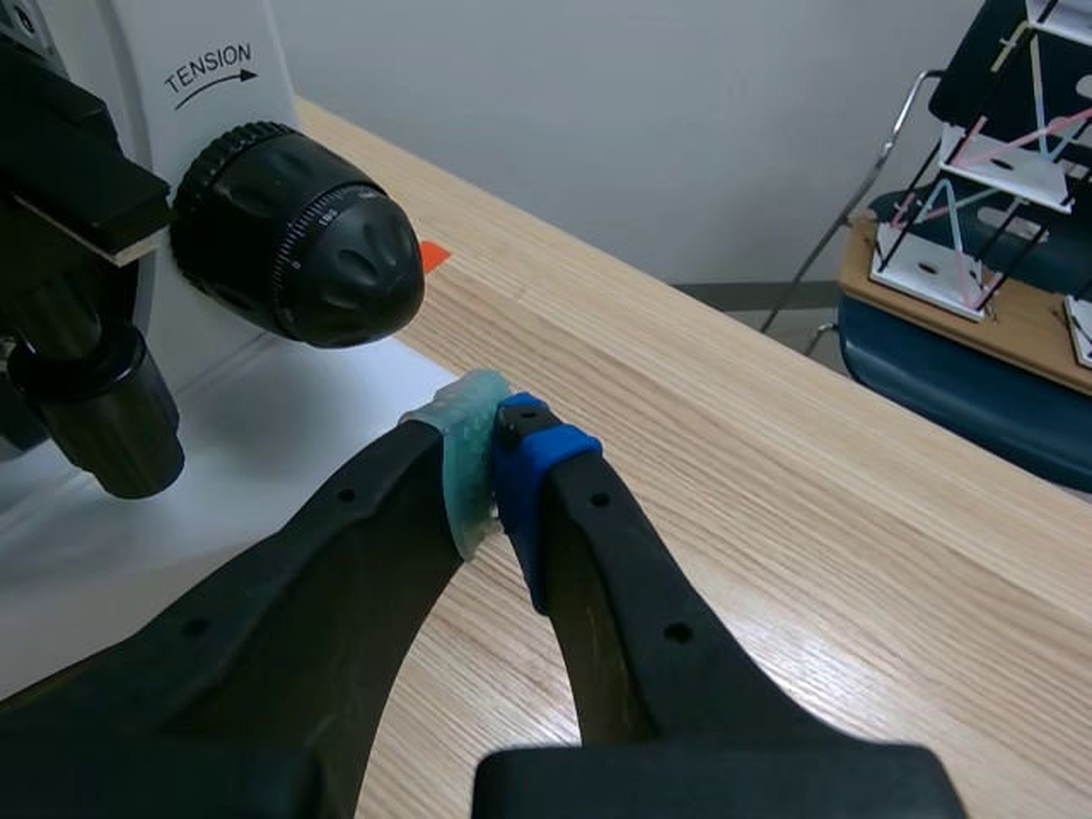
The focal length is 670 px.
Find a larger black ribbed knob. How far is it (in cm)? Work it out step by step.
Position in the image: (285, 231)
Endpoints: (187, 172), (413, 313)
Apparent size = sqrt((413 - 187)^2 + (313 - 172)^2) = 266 px
Physical size ≈ 6.7 cm
Depth = focal length * physical size / apparent size = 670 * 6.7 / 266 = 16.9 cm
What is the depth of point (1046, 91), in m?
0.797
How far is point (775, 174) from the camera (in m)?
1.169
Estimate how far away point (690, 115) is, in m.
1.069
